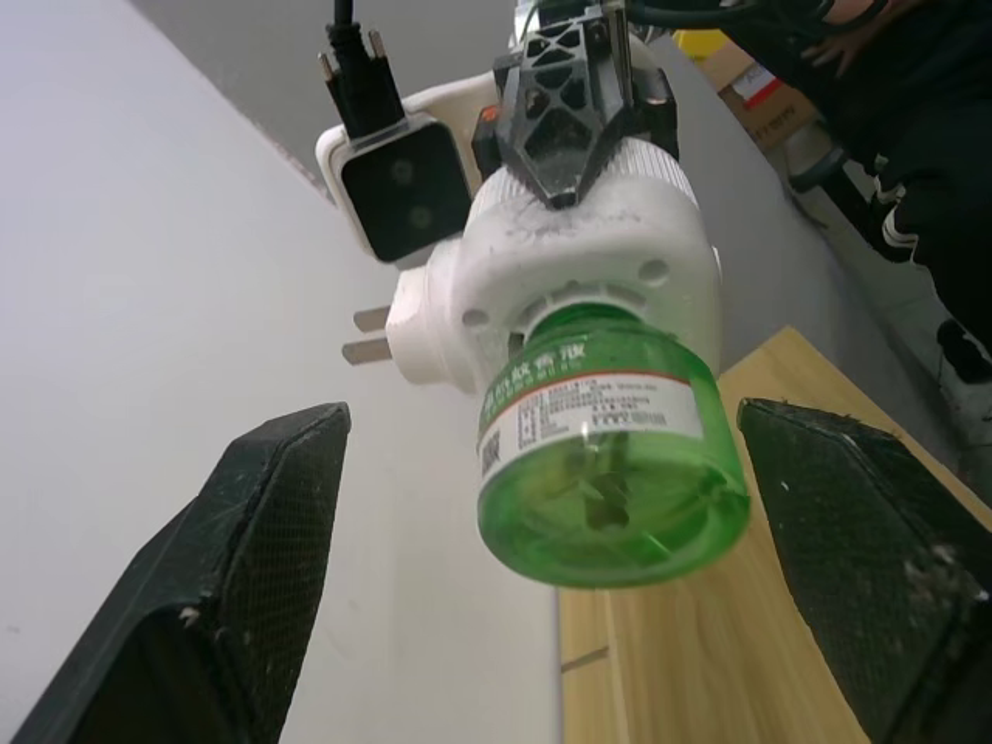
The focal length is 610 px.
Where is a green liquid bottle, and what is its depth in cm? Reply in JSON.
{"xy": [614, 479], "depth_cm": 8.4}
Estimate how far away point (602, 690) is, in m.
0.425
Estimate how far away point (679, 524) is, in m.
0.090
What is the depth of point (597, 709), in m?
0.416
